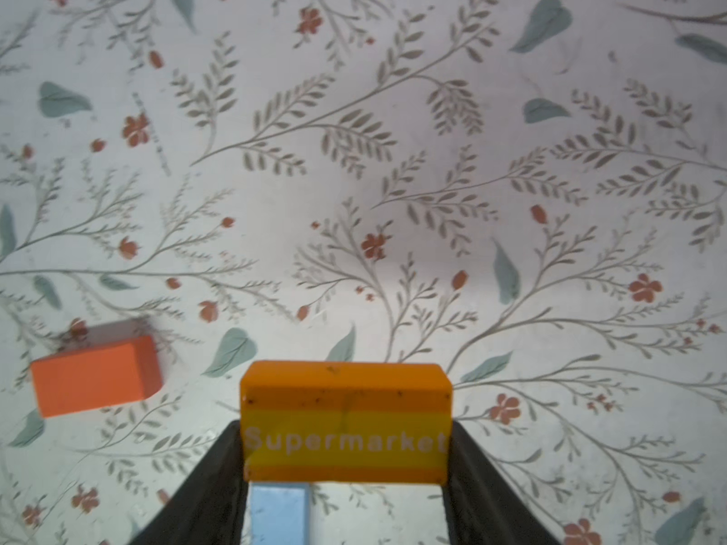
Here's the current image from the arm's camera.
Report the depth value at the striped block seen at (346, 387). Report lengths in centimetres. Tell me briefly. The distance from the camera to the striped block seen at (346, 387) is 8.0cm.
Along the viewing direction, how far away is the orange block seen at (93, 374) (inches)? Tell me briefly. Relative to the camera, the orange block seen at (93, 374) sits at a depth of 5.9in.
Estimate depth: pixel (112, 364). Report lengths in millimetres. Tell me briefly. Looking through the camera, pixel (112, 364) is about 151mm away.
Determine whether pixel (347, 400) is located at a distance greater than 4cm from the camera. yes
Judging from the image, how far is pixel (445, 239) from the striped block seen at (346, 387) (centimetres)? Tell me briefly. Measured in 3D, the distance from pixel (445, 239) to the striped block seen at (346, 387) is 10.5cm.
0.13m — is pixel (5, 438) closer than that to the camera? no
